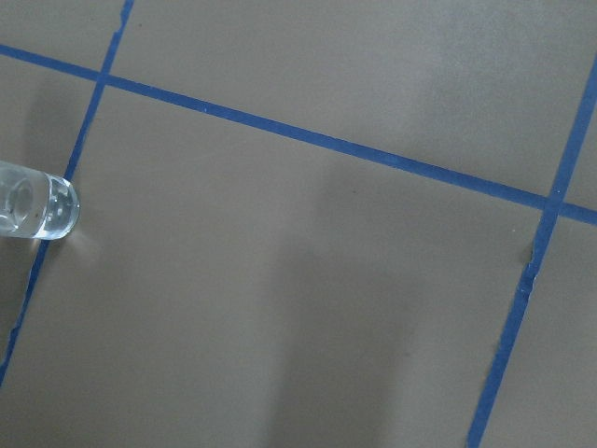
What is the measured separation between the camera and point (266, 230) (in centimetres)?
35.9

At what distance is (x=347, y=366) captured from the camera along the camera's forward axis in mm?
336

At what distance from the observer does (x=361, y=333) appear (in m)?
0.34

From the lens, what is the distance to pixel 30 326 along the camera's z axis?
402 millimetres

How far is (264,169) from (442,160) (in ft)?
0.47

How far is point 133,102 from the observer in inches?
15.62

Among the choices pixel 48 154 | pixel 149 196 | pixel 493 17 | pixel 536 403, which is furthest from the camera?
pixel 48 154

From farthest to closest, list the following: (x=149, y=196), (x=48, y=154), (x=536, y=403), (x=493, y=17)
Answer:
(x=48, y=154), (x=149, y=196), (x=493, y=17), (x=536, y=403)

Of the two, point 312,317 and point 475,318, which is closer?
point 475,318

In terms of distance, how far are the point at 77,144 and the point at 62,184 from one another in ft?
0.15

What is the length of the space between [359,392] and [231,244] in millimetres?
156

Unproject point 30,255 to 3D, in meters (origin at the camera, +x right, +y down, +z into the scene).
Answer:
(-0.256, 0.031, 0.408)

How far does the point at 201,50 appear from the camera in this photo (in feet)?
1.26

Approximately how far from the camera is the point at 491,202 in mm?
322

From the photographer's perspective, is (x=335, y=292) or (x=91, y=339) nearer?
(x=335, y=292)

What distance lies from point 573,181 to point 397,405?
0.21 metres

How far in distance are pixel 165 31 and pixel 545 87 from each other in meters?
0.32

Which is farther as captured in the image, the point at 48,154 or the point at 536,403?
the point at 48,154

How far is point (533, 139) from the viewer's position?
1.045 feet

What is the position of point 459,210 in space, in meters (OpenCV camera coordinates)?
(0.121, -0.009, 0.326)

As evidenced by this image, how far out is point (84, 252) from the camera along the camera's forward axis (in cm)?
39.6

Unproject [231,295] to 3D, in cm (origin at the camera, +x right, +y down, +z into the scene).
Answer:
(-5.7, 6.1, 36.1)

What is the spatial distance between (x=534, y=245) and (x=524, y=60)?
140 millimetres
